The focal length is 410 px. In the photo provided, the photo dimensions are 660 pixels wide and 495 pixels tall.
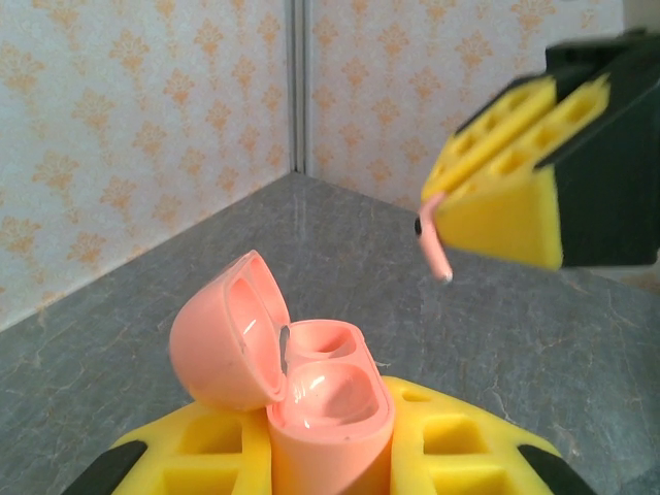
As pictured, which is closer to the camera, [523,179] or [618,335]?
[523,179]

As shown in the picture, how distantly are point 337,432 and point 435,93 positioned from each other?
2.384 ft

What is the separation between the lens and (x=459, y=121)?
69.7 centimetres

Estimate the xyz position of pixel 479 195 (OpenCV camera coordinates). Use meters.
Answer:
(0.048, -0.017, 0.127)

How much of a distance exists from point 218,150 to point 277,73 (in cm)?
20.2

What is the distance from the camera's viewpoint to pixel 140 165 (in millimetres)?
624

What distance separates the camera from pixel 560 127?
0.401ft

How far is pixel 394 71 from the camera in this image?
72.0 cm

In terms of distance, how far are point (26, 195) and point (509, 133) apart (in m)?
0.57

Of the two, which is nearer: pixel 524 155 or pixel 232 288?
pixel 232 288

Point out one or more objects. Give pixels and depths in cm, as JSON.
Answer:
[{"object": "open pink charging case", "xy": [314, 386], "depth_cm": 7.0}]

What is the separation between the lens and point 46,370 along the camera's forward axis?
463 mm

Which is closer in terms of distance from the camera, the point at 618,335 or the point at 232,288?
the point at 232,288

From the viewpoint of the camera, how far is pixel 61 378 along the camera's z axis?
45.5cm

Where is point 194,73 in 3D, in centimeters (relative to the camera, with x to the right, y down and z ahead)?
(-20.9, -28.0, 64.6)

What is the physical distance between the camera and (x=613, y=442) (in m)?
0.41

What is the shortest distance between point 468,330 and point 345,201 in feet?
1.20

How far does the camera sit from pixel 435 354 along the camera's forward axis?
19.55 inches
